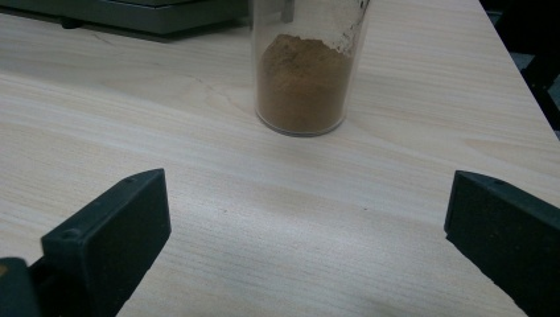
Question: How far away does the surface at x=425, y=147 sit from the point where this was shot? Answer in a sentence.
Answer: The camera depth at the surface at x=425, y=147 is 17.2 centimeters.

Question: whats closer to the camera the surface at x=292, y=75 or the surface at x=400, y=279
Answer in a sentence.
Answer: Comparing how far the surface at x=292, y=75 and the surface at x=400, y=279 are from the camera, the nearer is the surface at x=400, y=279.

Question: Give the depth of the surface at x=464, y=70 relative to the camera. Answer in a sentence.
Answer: The estimated depth of the surface at x=464, y=70 from the camera is 23.6 centimeters.

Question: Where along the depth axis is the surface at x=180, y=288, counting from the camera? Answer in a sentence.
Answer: The camera sees the surface at x=180, y=288 at a depth of 11.3 centimeters.

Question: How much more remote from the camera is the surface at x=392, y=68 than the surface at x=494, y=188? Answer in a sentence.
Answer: Compared with the surface at x=494, y=188, the surface at x=392, y=68 is farther from the lens by 16.2 centimeters.

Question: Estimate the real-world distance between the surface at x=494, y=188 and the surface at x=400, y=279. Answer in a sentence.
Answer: The estimated distance from the surface at x=400, y=279 to the surface at x=494, y=188 is 6.1 centimeters.

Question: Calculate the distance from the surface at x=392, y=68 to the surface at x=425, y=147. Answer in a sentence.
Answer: The Euclidean distance from the surface at x=392, y=68 to the surface at x=425, y=147 measures 9.3 centimeters.

